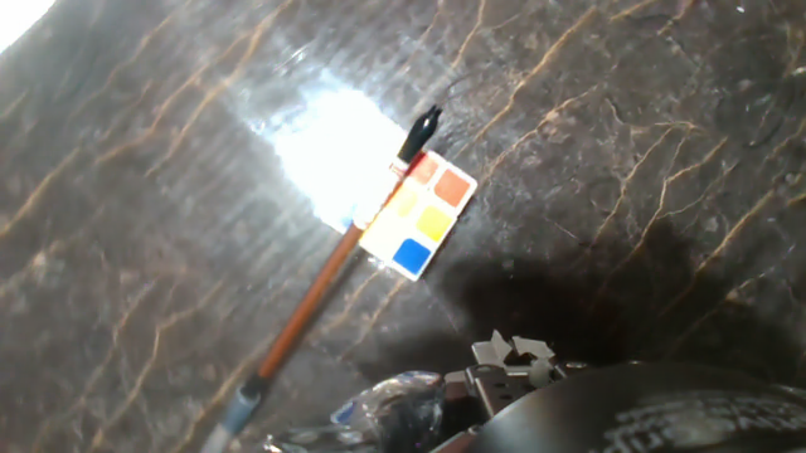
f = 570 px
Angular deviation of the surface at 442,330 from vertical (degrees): 90°
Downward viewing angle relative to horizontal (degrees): 88°
